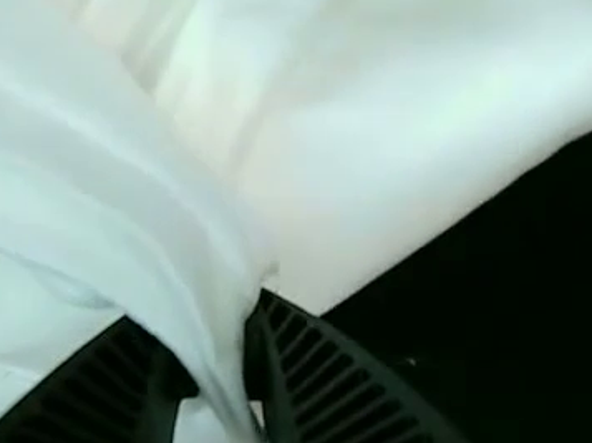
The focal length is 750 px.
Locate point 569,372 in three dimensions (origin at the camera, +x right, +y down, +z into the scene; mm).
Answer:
(68, 38, 188)

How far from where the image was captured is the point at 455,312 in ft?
0.601

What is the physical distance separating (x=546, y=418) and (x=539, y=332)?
2.5 cm

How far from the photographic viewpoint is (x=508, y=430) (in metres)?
0.195

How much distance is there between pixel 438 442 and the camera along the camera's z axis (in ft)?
0.329

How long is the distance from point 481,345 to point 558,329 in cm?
1.9

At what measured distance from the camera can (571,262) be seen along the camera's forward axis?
0.177 m

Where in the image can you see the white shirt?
(407, 58)

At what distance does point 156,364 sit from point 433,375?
92mm

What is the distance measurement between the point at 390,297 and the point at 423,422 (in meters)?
0.078

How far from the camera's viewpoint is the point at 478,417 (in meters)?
0.194

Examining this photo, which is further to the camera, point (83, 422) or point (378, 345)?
point (378, 345)

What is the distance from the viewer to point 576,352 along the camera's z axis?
0.186m

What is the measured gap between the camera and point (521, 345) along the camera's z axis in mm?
186

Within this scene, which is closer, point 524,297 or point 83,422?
point 83,422

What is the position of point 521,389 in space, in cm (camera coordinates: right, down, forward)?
(5.7, 4.2, 19.1)

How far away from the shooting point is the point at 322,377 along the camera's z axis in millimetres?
115
